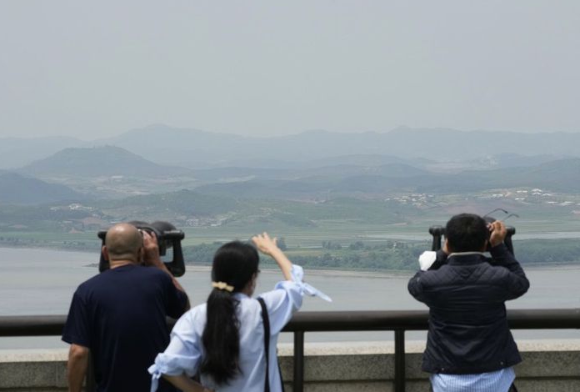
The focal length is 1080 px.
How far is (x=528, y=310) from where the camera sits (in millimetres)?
6858

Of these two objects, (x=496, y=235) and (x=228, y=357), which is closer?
(x=228, y=357)

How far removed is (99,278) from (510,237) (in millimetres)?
2341

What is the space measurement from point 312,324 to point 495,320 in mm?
1428

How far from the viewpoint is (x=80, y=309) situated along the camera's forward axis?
200 inches

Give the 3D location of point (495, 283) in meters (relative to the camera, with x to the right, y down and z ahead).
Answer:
(1.05, 0.44, 5.53)

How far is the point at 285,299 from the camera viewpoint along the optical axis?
4704 millimetres

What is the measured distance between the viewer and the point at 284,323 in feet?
15.3

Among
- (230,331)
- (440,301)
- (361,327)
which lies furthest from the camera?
(361,327)

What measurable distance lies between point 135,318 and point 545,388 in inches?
127

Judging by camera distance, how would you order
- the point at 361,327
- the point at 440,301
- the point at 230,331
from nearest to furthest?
the point at 230,331, the point at 440,301, the point at 361,327

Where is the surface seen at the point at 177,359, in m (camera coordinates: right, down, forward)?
(-0.47, 0.69, 4.58)

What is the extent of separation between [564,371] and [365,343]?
1.32 m

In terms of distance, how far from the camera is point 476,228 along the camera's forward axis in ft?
18.3

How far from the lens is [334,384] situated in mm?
7029

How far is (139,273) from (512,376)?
6.77 feet

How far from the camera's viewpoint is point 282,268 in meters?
4.82

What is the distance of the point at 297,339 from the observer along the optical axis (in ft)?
22.2

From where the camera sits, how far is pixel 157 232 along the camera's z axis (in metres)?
5.69

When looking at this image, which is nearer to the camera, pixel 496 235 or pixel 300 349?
pixel 496 235

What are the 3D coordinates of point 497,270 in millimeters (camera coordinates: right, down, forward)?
(1065, 382, 5545)

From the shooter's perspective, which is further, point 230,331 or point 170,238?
point 170,238

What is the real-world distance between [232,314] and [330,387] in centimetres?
260
